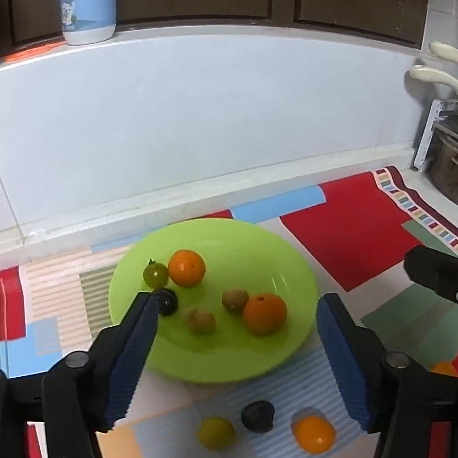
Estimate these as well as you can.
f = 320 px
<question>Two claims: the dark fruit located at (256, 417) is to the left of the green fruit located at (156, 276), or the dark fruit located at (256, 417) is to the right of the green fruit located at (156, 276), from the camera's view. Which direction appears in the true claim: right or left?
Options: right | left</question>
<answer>right</answer>
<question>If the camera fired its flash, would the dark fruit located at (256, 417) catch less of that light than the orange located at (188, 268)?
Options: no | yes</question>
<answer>no</answer>
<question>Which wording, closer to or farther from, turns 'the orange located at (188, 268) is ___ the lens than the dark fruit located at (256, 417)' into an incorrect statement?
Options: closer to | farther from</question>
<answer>closer to</answer>
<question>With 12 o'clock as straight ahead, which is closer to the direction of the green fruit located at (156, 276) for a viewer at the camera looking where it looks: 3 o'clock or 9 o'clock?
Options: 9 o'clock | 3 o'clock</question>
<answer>9 o'clock</answer>
